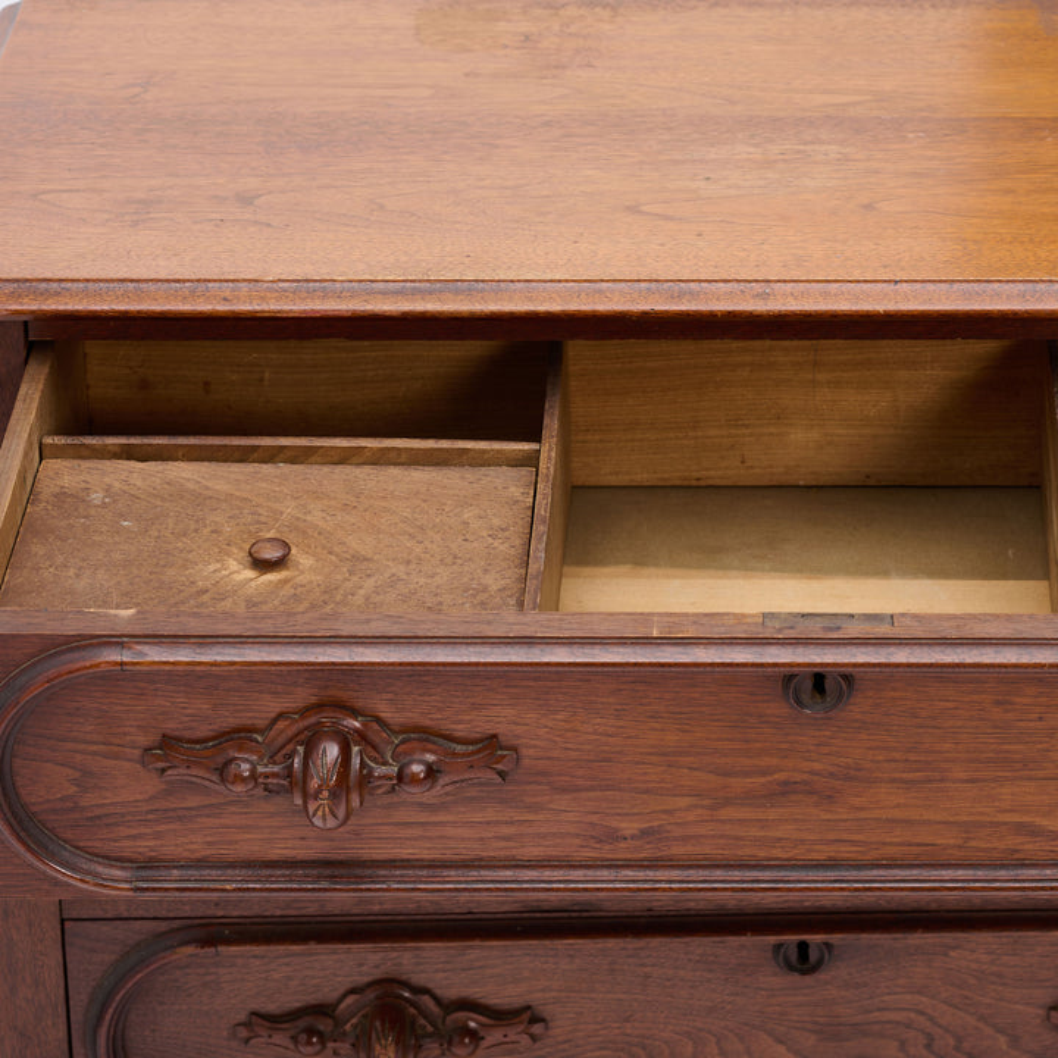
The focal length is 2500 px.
How far away from the viewer does the brass keyhole escutcheon seen at (817,691) sit?

Its depth is about 1.177 m.

I'm curious how long the carved wooden ornament seen at (329,761) is.

It comes to about 0.176 m.

Length of the brass keyhole escutcheon seen at (817,691)?

0.032 m or so.

